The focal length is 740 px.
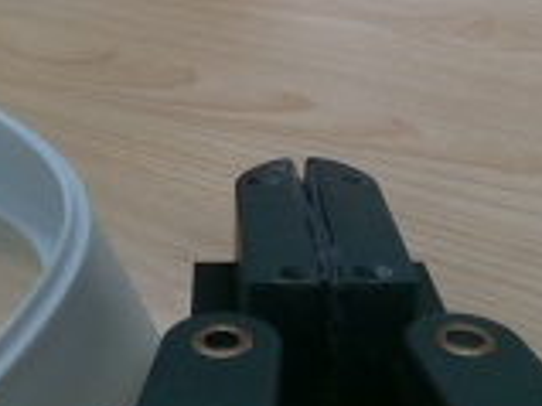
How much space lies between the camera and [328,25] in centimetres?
28.5

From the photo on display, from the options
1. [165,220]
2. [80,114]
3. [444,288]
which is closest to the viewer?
[444,288]

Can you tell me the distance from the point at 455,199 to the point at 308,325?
14.1cm

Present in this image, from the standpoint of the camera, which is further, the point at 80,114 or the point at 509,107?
the point at 80,114

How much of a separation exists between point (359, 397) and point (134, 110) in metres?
0.20

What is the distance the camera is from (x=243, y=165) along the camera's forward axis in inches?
9.38

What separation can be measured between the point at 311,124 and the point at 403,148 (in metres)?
0.03

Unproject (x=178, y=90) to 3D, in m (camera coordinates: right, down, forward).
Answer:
(-0.034, -0.042, 0.273)

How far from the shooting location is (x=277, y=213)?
0.10m

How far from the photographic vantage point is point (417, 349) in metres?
0.07

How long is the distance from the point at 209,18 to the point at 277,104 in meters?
0.07

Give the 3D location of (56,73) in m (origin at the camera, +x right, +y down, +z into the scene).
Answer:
(-0.087, -0.053, 0.296)

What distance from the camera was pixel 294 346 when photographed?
0.08 m

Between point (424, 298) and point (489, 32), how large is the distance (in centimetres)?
20.3

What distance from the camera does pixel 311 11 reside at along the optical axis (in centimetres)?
29.5

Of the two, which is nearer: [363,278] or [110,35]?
[363,278]

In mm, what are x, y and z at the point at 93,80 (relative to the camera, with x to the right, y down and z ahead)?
(-70, -48, 287)

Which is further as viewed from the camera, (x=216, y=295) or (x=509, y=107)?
(x=509, y=107)

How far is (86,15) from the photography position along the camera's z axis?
1.062 ft

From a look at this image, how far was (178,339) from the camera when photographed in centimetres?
7.3

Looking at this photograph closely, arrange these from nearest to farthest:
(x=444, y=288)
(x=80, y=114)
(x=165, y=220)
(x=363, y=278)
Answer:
1. (x=363, y=278)
2. (x=444, y=288)
3. (x=165, y=220)
4. (x=80, y=114)

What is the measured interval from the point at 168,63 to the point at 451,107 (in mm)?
111

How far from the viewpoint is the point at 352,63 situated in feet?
0.87
